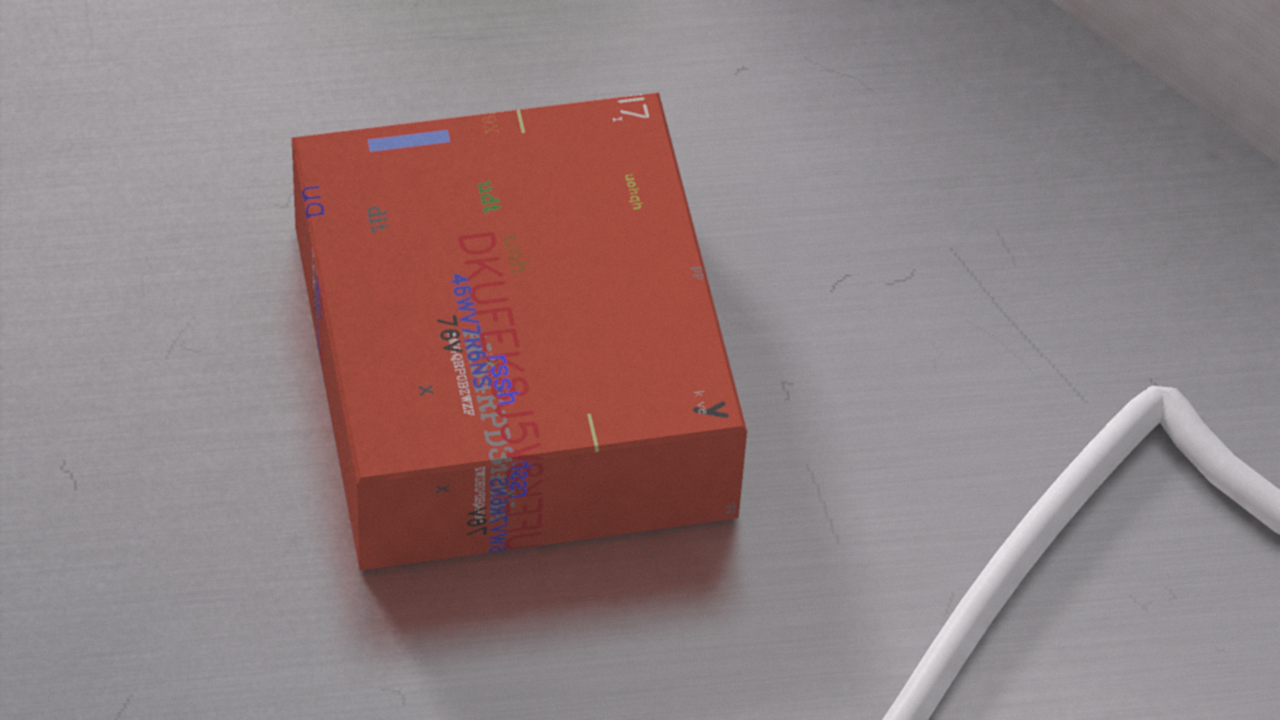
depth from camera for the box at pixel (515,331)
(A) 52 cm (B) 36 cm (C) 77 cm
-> (C)
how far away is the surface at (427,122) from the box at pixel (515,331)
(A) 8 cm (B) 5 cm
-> (B)
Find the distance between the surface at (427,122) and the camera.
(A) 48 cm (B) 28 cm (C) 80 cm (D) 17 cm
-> (C)
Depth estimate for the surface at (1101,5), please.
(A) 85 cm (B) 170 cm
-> (A)
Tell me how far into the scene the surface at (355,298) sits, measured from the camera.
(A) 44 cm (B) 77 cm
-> (B)
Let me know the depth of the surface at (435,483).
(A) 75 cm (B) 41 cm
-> (A)
